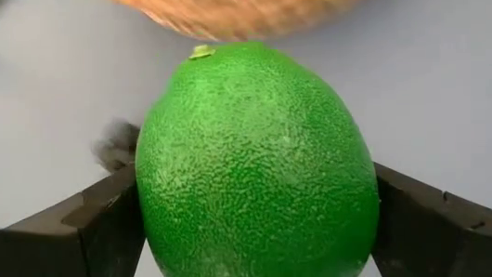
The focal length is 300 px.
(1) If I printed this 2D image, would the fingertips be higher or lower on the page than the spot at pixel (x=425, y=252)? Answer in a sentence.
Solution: In the 2D image, the fingertips appear higher than the spot at pixel (x=425, y=252).
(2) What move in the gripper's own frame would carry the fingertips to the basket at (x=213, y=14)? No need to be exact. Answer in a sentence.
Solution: To touch the basket, the robot must shift its gripper 1 in left, 2 in up and 4 in forward.
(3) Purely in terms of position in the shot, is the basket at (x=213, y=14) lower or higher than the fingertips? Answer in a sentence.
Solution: In the shot, the basket at (x=213, y=14) appears higher than the fingertips.
